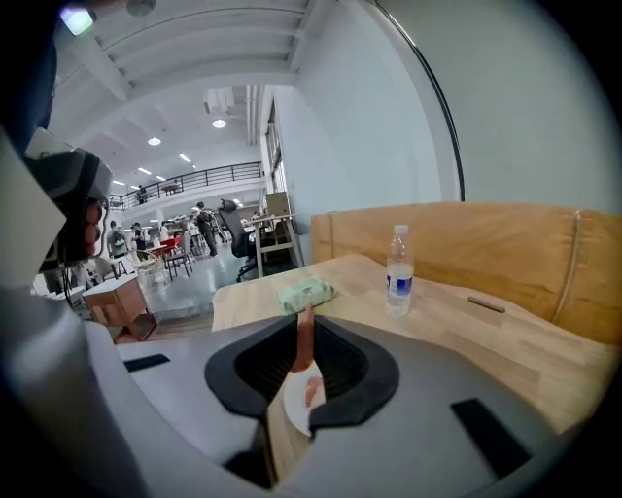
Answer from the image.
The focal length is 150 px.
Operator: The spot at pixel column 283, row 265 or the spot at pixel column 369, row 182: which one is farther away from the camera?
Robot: the spot at pixel column 283, row 265
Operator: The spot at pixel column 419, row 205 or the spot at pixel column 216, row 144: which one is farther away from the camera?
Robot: the spot at pixel column 216, row 144
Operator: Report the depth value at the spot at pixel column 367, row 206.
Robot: about 81.9 cm
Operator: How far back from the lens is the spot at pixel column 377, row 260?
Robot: about 74.7 cm
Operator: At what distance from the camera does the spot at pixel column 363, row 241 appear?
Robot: about 83.4 cm
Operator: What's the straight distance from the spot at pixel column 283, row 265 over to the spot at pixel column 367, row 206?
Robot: about 185.8 cm
